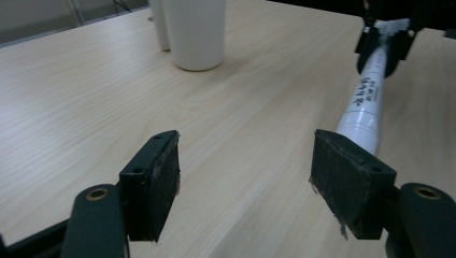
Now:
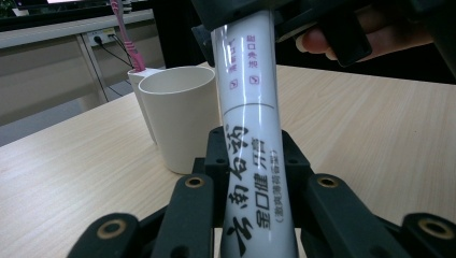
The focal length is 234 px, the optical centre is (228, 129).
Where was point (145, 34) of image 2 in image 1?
out of view
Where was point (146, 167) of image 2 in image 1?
[157, 66]
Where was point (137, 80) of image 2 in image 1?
out of view
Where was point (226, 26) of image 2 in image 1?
moved
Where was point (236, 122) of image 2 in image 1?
moved
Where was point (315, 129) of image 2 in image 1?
[302, 49]
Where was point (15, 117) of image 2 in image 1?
out of view
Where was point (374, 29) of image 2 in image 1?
out of view
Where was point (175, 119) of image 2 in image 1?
[192, 13]
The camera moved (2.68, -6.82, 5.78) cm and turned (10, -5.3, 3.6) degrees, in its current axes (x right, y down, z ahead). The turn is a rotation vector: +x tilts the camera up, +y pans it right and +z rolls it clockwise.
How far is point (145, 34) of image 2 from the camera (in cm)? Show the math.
In image 1: out of view, so can't triangulate
Estimated depth ≈ 159.1 cm
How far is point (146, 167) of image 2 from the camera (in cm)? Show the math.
In image 1: (157, 66)
Lens distortion: small
Corrected for the turn = (157, 66) rotated by (-10, 5.3, -3.6) degrees = (179, 113)
Parallax in y = 113 − 167 = -54 px
Pixels from centre = 113 − 129 = -16 px
Depth = (focal length × move down − pixels from centre × move ahead) ÷ parallax = (234 × (-6.82) − (-16) × 5.78) ÷ (-54) = (-1595.88 − (-92.48)) ÷ (-54) = -1503.4 ÷ (-54) = 27.8 cm
